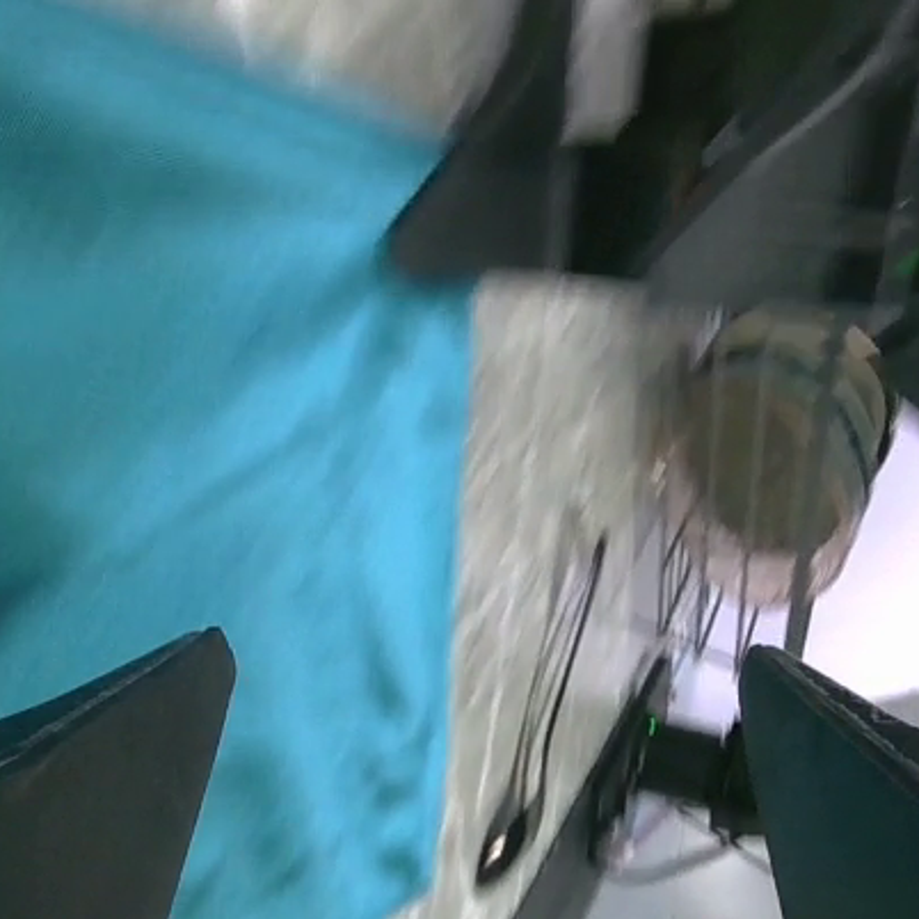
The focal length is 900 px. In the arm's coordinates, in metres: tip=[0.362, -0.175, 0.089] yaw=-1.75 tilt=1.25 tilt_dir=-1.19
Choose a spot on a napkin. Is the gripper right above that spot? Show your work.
Napkin: at (110, 437)
Where the gripper would land: (114, 587)
Gap right in the image: about 0.005 m
Gap up in the image: about 0.030 m
Image right, in the arm's axes = (cos(yaw), sin(yaw)) = (cos(-1.75), sin(-1.75)) = (-0.178, -0.984)
Image up, in the arm's axes = (-sin(yaw), cos(yaw)) = (0.984, -0.178)
Move = gap right * image right + gap up * image up = 0.005 * (-0.178, -0.984) + 0.030 * (0.984, -0.178) = (0.029, -0.010) m
New position = tip + move = (0.362, -0.175) + (0.029, -0.010) = (0.391, -0.185) m
Distance to move = sqrt(0.029^2 + (-0.010)^2) = 0.031 m
Lined up (within 0.02 m)? 0.031 >= 0.02, so no
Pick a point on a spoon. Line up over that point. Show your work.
Spoon: at (540, 741)
Where the gripper would land: (114, 587)
Gap right in the image: about 0.266 m
Gap up in the image: about -0.191 m
Image right, in the arm's axes = (cos(yaw), sin(yaw)) = (cos(-1.75), sin(-1.75)) = (-0.178, -0.984)
Image up, in the arm's axes = (-sin(yaw), cos(yaw)) = (0.984, -0.178)
Move = gap right * image right + gap up * image up = 0.266 * (-0.178, -0.984) + (-0.191) * (0.984, -0.178) = (-0.235, -0.228) m
New position = tip + move = (0.362, -0.175) + (-0.235, -0.228) = (0.127, -0.403) m
Distance to move = sqrt((-0.235)^2 + (-0.228)^2) = 0.327 m
Lined up before the move (within 0.02 m)? 0.327 >= 0.02, so no
